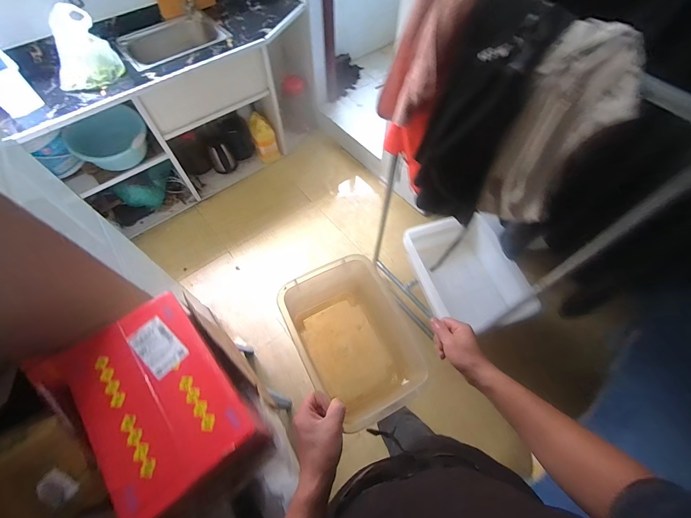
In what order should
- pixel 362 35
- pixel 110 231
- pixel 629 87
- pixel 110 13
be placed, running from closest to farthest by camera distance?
1. pixel 629 87
2. pixel 110 231
3. pixel 110 13
4. pixel 362 35

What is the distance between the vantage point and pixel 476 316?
1.312 m

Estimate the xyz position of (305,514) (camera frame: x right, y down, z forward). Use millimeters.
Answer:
(-48, 306, 371)

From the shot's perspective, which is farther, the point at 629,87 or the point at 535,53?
the point at 535,53

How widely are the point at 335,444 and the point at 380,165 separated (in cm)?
161.0

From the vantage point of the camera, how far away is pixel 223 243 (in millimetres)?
1653

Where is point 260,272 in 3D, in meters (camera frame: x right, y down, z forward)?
(-0.438, 0.071, 1.593)

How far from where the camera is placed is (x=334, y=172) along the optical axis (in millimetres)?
1867

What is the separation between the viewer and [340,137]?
1.861 meters

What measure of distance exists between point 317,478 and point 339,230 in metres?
1.369

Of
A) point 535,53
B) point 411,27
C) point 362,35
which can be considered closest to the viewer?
point 535,53

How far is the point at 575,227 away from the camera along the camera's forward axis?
2.681 ft

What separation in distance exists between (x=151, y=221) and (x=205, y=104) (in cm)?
63.2

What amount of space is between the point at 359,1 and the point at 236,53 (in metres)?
1.010

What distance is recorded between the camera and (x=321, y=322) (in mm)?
642

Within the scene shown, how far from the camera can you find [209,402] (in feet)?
1.929

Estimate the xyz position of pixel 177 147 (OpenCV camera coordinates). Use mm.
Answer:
(-843, -561, 1550)

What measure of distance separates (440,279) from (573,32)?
3.377ft

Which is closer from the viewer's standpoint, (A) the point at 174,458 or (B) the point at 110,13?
(A) the point at 174,458

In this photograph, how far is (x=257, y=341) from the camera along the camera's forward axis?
1.384m

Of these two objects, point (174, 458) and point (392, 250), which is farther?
point (392, 250)

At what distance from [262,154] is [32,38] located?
3.078 feet

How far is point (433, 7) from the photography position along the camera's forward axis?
53.3 cm
